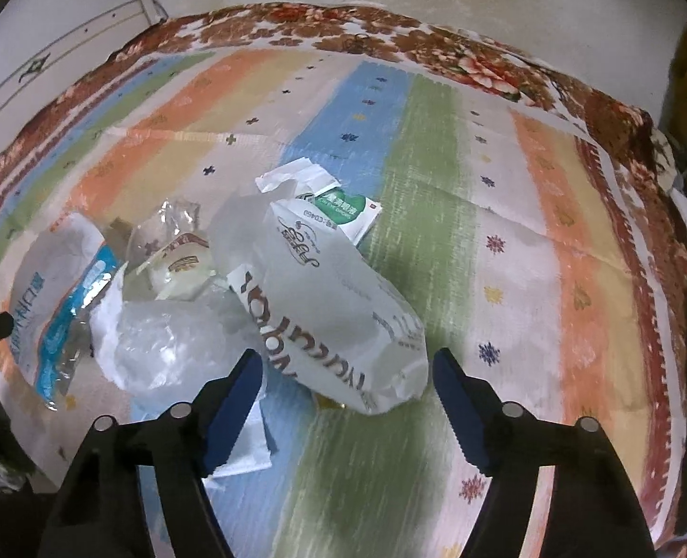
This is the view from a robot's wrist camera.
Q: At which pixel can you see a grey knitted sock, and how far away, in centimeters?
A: There isn't a grey knitted sock in this view.
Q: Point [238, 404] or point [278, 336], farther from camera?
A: point [278, 336]
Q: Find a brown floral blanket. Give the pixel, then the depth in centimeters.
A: [397, 31], 60.1 centimetres
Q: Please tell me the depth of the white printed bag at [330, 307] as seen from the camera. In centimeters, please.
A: 13.3 centimetres
